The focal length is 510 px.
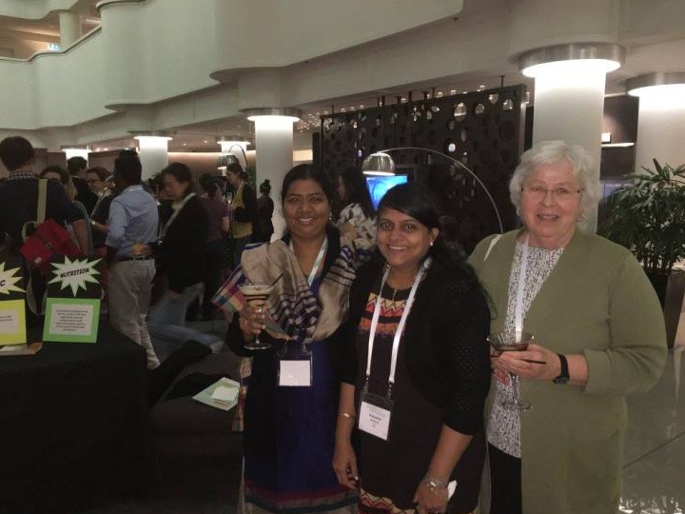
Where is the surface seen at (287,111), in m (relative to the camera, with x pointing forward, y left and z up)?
(8.40, 0.89, 2.37)

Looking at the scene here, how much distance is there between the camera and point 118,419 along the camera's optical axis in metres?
2.19

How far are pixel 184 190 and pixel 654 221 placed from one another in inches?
161

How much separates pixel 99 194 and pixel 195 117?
189 inches

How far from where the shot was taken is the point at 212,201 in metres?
5.84

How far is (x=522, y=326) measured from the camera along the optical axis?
1.46 meters

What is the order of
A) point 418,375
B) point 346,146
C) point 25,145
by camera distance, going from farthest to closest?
point 346,146 > point 25,145 > point 418,375

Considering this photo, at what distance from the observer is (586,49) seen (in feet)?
13.6

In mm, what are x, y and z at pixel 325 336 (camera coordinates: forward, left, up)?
(1644, 53, -254)

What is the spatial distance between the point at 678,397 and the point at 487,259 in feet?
10.3

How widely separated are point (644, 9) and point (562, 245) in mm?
3581

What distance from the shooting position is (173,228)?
13.1 feet

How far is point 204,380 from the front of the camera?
9.20 ft

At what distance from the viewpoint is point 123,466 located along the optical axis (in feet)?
7.40

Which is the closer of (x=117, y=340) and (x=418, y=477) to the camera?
(x=418, y=477)

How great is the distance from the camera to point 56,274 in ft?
7.33

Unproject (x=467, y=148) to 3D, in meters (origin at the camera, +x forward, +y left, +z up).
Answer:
(6.23, -1.52, 1.32)

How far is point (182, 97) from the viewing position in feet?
36.8

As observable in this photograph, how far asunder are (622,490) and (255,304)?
225cm

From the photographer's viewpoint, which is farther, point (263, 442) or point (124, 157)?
point (124, 157)

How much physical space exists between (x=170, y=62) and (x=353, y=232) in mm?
10338

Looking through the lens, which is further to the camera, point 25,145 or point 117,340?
point 25,145

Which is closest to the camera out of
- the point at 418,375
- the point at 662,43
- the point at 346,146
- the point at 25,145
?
the point at 418,375
